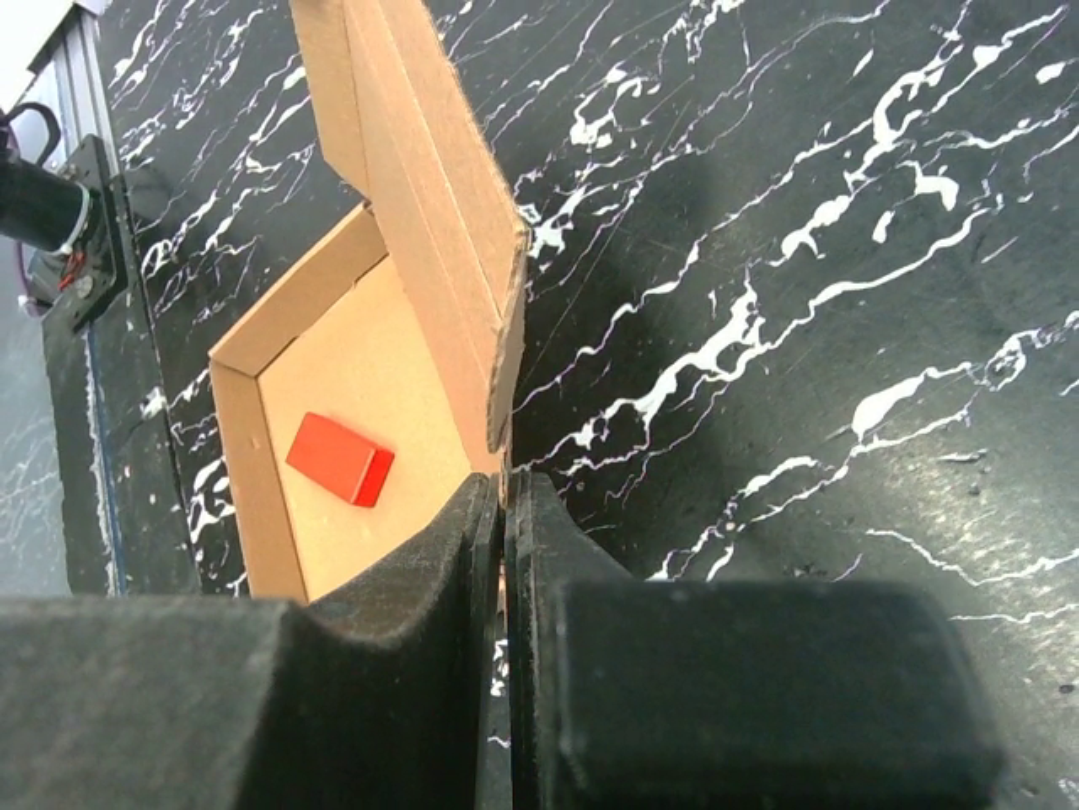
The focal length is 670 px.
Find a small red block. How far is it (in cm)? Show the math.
Pixel: (331, 454)
Endpoints: (325, 487), (354, 432)
Size in the image = √((354 − 325)² + (487 − 432)²) = 62 px
Actual size ≈ 3.0 cm
Distance from the camera = focal length × actual size / size in the image = 670 × 3.0 / 62 = 32.4 cm
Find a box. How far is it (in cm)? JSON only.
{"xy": [391, 333], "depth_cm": 33.8}
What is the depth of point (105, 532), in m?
0.435
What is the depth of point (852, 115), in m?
0.246
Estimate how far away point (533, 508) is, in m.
0.113
